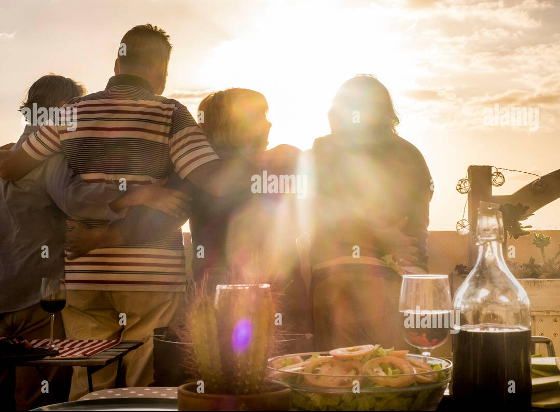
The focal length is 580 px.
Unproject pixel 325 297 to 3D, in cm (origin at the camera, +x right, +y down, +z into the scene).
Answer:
(17, 34, 216)

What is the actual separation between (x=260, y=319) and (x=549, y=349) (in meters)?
1.05

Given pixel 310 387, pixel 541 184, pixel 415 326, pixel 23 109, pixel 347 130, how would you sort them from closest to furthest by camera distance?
pixel 310 387 < pixel 415 326 < pixel 347 130 < pixel 23 109 < pixel 541 184

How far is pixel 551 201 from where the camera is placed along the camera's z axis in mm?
4602

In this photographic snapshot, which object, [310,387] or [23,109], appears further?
[23,109]

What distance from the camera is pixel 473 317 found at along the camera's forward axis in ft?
3.01

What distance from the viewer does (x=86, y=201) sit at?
1.88 meters

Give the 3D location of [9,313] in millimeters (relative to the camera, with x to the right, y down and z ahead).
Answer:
(-1248, 496, 2653)

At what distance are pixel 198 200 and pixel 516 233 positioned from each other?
9.92 feet

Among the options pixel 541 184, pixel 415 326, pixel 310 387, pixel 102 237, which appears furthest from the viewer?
pixel 541 184

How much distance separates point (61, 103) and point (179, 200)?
915 mm

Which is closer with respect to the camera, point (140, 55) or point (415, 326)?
point (415, 326)

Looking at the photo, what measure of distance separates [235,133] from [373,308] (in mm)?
861

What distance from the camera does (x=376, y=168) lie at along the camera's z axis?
2259 millimetres

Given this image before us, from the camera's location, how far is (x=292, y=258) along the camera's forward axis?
2.15 m

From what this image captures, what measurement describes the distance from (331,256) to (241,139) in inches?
22.9

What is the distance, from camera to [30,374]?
2944 millimetres

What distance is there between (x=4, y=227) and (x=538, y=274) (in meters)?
3.32

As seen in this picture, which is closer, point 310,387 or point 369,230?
point 310,387

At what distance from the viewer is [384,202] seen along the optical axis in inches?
87.4

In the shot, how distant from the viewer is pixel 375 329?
2078 mm

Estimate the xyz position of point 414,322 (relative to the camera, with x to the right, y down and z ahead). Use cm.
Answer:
(27, 24, 118)

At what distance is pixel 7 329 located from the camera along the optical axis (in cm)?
266
